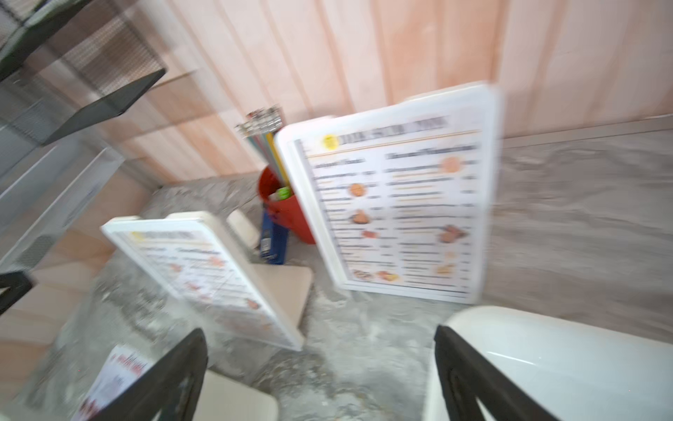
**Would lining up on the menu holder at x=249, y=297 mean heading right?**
Nope.

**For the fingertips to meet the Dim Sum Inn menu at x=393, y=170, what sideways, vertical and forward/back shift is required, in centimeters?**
Right: 5.9 cm, up: 2.5 cm, forward: 13.2 cm.

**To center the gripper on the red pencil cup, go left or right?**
Left.

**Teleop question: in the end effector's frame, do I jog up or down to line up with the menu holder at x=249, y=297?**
Down.

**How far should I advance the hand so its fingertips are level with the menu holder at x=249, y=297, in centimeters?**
12.7 cm.

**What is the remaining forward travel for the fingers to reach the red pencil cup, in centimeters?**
23.3 cm.

